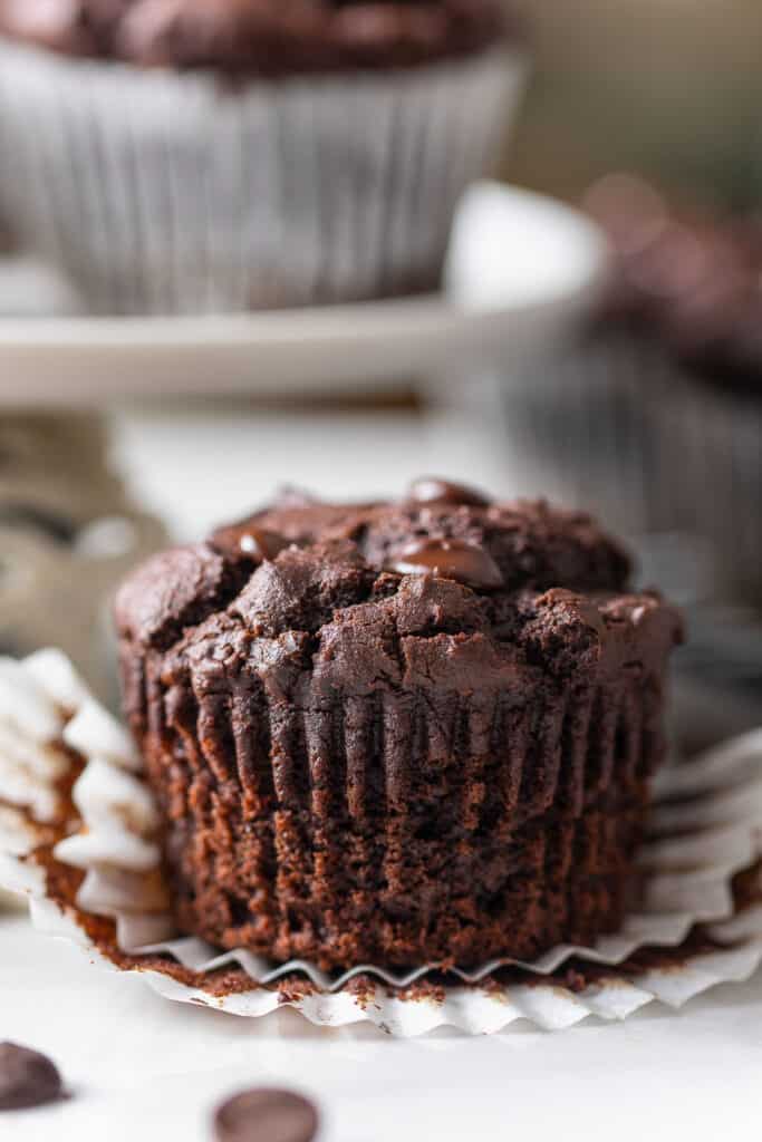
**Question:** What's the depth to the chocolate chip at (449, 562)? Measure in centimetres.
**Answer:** Around 27.7 centimetres

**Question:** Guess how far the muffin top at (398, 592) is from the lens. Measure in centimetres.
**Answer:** Around 27.3 centimetres

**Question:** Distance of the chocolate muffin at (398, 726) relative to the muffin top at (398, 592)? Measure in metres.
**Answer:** Around 0.017 metres

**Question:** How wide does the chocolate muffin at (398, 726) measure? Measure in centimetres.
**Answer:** Around 6.6 centimetres

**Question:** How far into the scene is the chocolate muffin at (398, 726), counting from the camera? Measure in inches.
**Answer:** Around 10.5 inches

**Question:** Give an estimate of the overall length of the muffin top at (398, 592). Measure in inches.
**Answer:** Around 2.7 inches

